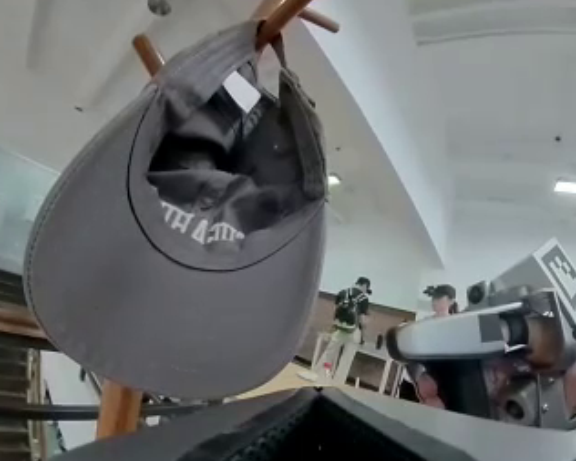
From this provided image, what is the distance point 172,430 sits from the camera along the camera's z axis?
0.219ft

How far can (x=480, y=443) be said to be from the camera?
5.0 cm

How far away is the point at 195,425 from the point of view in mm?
70

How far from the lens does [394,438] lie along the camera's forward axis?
57mm

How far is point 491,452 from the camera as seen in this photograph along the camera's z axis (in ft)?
0.147
